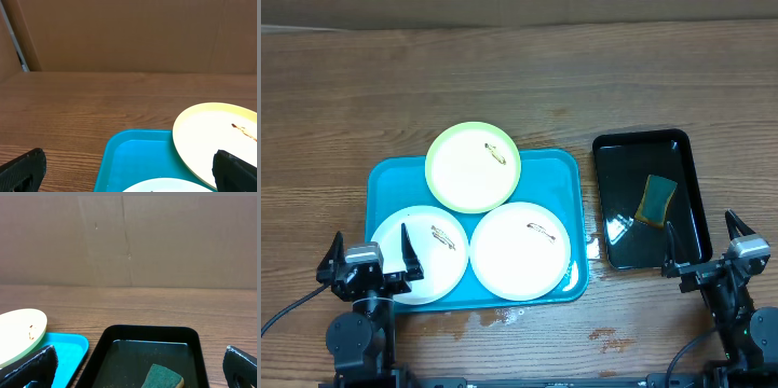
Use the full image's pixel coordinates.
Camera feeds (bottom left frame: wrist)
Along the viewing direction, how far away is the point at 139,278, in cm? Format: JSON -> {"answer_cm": 63.1}
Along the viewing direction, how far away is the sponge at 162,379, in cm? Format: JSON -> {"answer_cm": 25.3}
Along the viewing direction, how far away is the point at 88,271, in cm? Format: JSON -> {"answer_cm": 67.7}
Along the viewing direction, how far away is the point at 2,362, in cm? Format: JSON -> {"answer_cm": 33.6}
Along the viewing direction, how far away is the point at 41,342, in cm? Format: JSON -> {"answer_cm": 40.4}
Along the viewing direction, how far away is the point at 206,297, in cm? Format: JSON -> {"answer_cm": 52.9}
